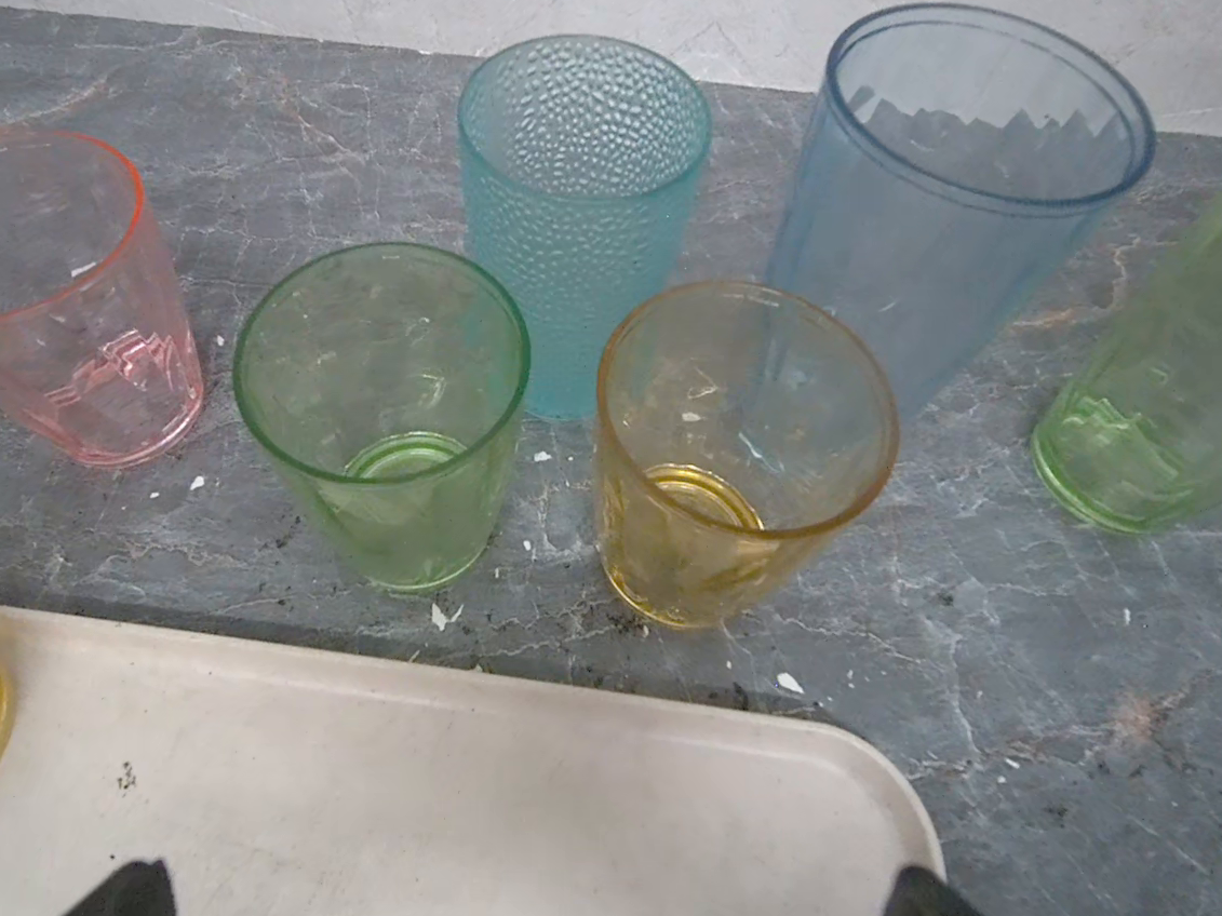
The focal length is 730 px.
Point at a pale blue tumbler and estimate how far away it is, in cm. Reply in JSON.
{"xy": [583, 118], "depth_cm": 25.3}
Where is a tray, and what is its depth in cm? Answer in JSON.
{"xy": [533, 901], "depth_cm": 21.8}
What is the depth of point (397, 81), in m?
0.419
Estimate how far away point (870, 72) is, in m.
0.213
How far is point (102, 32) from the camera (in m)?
0.432
